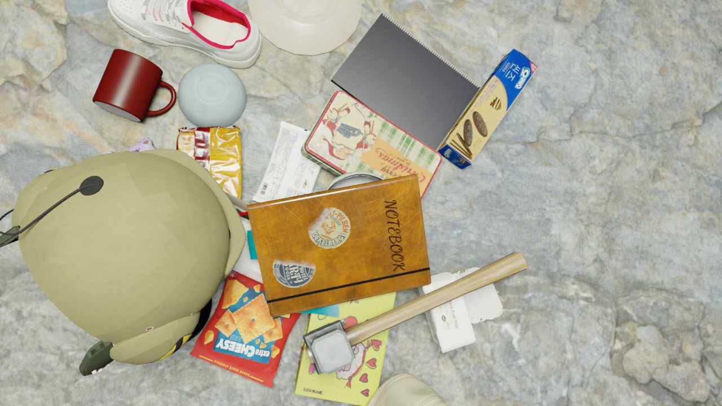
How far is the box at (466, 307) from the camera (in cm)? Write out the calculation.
Endpoints: (445, 271), (469, 344)
Physical span ≈ 11.7 cm
Apparent span = √((469 - 445)² + (344 - 271)²) = 77 px
Focal length ≈ 520 px
Depth = focal length × physical span / apparent span = 520 × 11.7 / 77 = 79.0 cm
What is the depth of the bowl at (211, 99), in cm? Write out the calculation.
Endpoints: (177, 94), (246, 94)
Physical span ≈ 10.7 cm
Apparent span = 246 - 177 = 69 px
Depth = focal length × physical span / apparent span = 520 × 10.7 / 69 = 80.6 cm
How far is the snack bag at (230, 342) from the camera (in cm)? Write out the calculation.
Endpoints: (261, 283), (225, 369)
Physical span ≈ 13.9 cm
Apparent span = √((261 - 225)² + (369 - 283)²) = 93 px
Depth = focal length × physical span / apparent span = 520 × 13.9 / 93 = 77.7 cm
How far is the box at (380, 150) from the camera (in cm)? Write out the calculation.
Endpoints: (318, 119), (426, 190)
Physical span ≈ 20.3 cm
Apparent span = √((426 - 318)² + (190 - 119)²) = 129 px
Depth = focal length × physical span / apparent span = 520 × 20.3 / 129 = 81.8 cm
